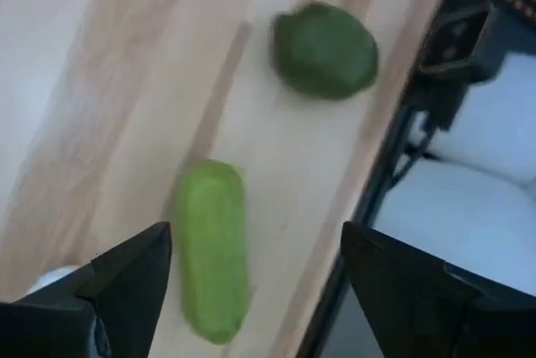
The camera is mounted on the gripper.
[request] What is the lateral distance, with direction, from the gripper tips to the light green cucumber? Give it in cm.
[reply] left by 1.9 centimeters
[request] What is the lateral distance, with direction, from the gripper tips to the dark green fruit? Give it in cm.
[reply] right by 4.9 centimeters
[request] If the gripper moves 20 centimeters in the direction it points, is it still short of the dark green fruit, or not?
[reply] no
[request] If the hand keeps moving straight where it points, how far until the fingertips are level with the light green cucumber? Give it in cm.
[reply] 7.0 centimeters
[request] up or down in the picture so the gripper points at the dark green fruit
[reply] up
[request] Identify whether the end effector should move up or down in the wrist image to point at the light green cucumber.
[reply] down
